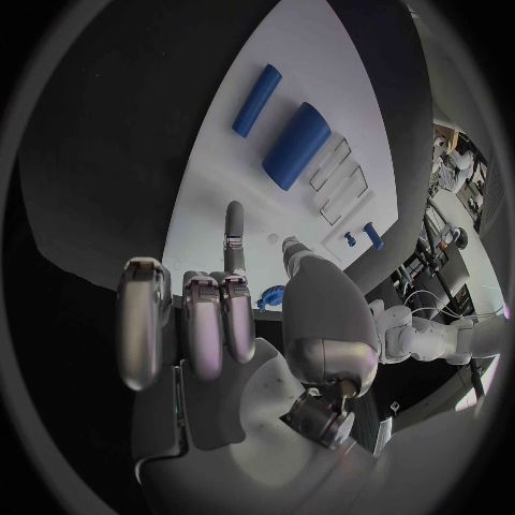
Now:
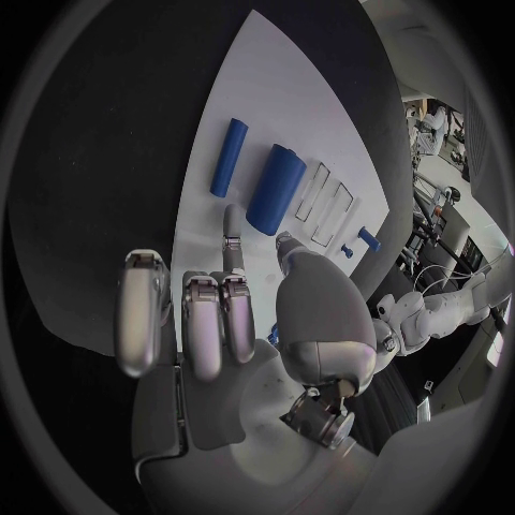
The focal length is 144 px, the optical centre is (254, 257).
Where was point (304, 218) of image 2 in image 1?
[317, 187]
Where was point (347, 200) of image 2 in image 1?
[361, 186]
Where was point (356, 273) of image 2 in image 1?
[354, 266]
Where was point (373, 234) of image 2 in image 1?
[379, 233]
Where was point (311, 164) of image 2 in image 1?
[335, 137]
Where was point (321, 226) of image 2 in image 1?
[331, 203]
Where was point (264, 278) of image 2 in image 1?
[266, 236]
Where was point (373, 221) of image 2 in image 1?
[381, 221]
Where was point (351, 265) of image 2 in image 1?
[351, 255]
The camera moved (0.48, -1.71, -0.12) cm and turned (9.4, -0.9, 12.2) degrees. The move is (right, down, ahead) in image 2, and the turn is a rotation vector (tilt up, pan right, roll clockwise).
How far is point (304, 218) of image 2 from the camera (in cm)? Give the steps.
Match in image 1: (317, 187)
Lens distortion: too large to triangulate
Estimated depth ≈ 15.5 cm
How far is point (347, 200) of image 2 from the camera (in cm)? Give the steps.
Match in image 1: (361, 186)
Lens distortion: too large to triangulate
Estimated depth ≈ 15.6 cm
